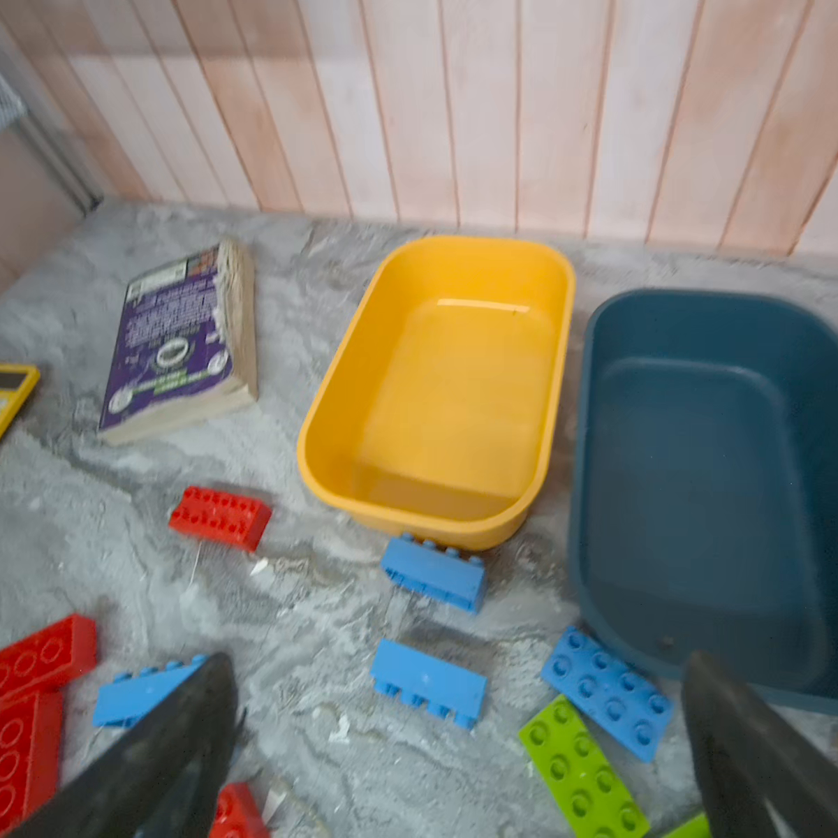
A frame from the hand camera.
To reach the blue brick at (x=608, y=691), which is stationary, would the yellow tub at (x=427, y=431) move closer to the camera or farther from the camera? Closer
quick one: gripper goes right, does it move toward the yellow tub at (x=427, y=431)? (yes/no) No
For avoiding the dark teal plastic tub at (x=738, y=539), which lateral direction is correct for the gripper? Left
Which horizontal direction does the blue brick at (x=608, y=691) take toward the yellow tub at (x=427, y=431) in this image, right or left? Left
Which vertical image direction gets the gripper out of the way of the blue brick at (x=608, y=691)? Up
